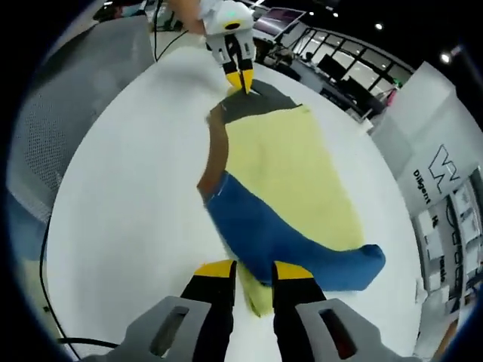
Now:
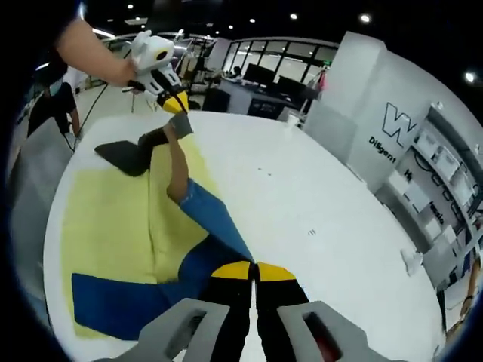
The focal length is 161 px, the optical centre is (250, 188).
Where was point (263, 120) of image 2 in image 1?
[343, 112]
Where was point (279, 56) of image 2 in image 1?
[352, 58]
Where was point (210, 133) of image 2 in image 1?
[310, 104]
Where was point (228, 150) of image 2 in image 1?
[328, 126]
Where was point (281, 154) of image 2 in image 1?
[363, 150]
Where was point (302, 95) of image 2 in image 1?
[368, 103]
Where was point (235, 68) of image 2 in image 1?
[307, 53]
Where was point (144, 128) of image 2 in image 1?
hidden
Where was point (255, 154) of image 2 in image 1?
[347, 141]
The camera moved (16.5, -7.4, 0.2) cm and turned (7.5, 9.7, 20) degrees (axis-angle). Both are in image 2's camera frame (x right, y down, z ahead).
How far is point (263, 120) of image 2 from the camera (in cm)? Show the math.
Match in image 1: (343, 112)
Lens distortion: too large to triangulate
Depth ~ 85.2 cm
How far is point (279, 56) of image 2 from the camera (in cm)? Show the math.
Match in image 1: (352, 58)
Lens distortion: too large to triangulate
Depth ~ 327.4 cm
